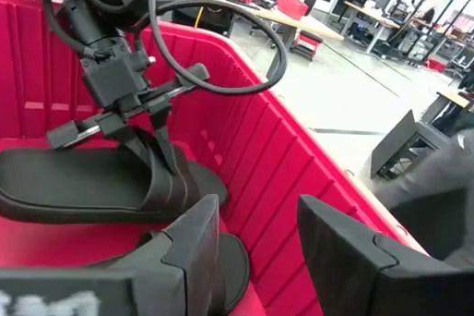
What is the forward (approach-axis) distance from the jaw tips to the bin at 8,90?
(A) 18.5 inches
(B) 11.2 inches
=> B
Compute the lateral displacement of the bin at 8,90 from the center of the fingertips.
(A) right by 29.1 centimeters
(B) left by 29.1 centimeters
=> B
